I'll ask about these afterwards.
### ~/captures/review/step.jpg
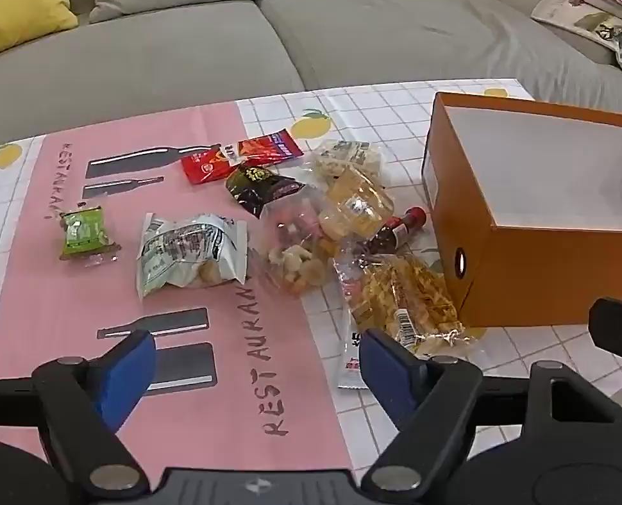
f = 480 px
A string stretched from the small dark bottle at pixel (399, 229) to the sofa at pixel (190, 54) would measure 55.4 centimeters.
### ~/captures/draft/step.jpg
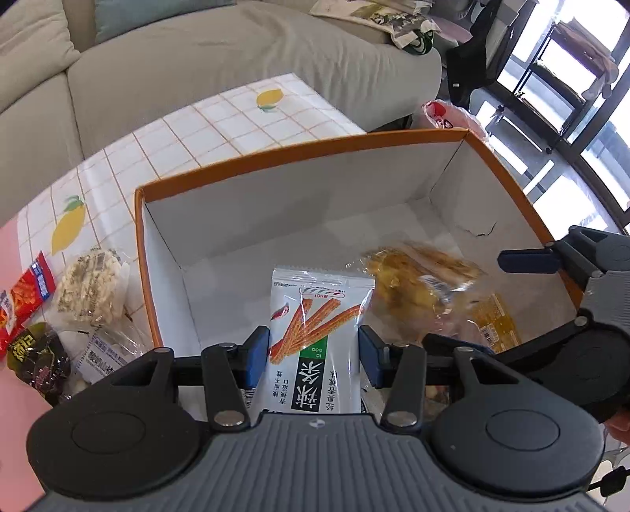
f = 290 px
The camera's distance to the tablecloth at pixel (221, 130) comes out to 34.4 centimeters.
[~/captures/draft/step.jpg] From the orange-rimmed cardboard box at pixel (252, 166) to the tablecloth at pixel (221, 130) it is 21.4 centimeters.
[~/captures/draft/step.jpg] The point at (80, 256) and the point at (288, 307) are 24.0 centimeters apart.
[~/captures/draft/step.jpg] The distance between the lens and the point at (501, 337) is 20.8 centimeters.
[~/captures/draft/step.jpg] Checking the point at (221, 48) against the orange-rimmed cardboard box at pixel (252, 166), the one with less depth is the orange-rimmed cardboard box at pixel (252, 166).
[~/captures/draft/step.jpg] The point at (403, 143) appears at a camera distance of 22.2 centimeters.
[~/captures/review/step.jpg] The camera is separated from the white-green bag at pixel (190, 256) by 40.3 centimeters.
